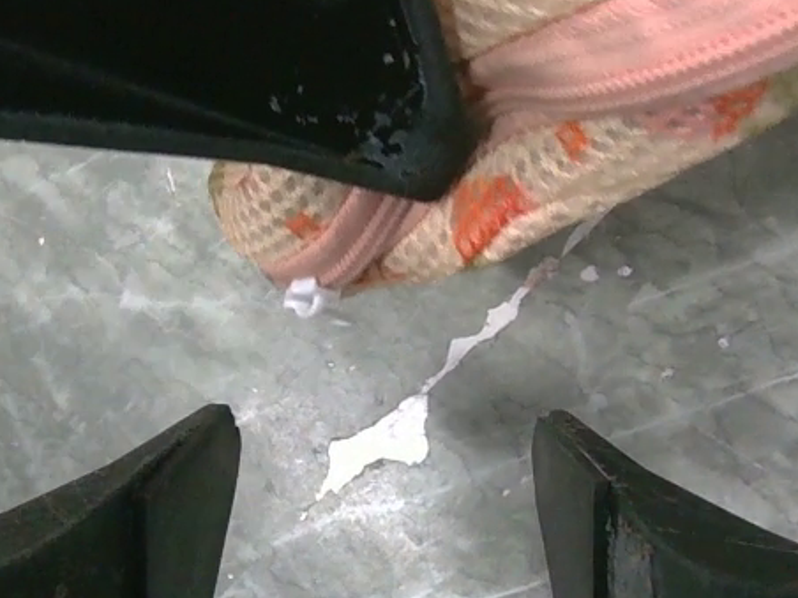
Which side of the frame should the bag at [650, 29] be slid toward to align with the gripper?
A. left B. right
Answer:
A
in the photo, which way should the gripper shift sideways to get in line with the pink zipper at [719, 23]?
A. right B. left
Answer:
A
